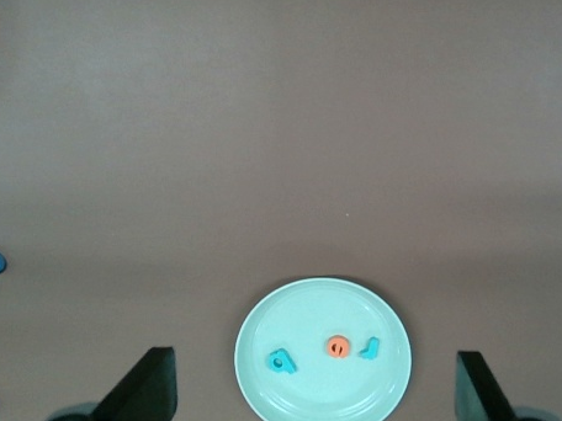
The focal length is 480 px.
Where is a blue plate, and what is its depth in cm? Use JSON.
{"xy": [319, 389], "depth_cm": 56.1}
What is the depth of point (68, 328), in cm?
55.7
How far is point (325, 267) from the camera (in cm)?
54.3
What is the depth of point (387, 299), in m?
0.548
